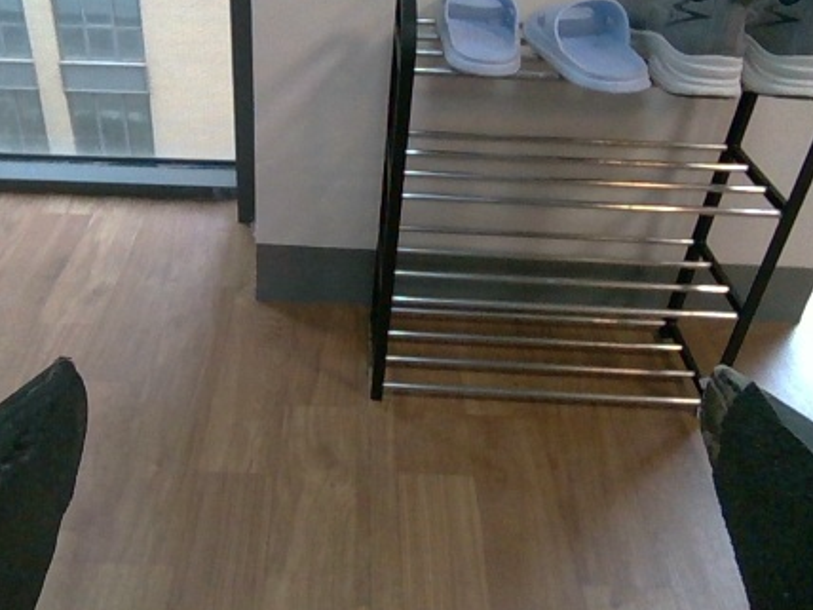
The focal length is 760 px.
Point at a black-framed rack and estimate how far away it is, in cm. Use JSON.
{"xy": [633, 312], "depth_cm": 117.0}
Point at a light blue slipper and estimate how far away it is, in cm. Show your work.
Position in the image: (582, 37)
Endpoints: (553, 65), (629, 35)
Span in pixels = √((629 − 553)² + (65 − 35)²) = 82 px
Real span ≈ 9.1 cm
Distance = focal length × real span ÷ span in pixels = 760 × 9.1 ÷ 82 = 84.3 cm
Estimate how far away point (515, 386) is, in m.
1.122
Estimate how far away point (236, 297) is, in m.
1.320
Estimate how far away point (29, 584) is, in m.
0.086
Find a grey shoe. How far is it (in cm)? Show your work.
Position in the image: (684, 12)
Endpoints: (630, 22), (744, 33)
Span in pixels = √((744 − 630)² + (33 − 22)²) = 115 px
Real span ≈ 11.8 cm
Distance = focal length × real span ÷ span in pixels = 760 × 11.8 ÷ 115 = 78.0 cm
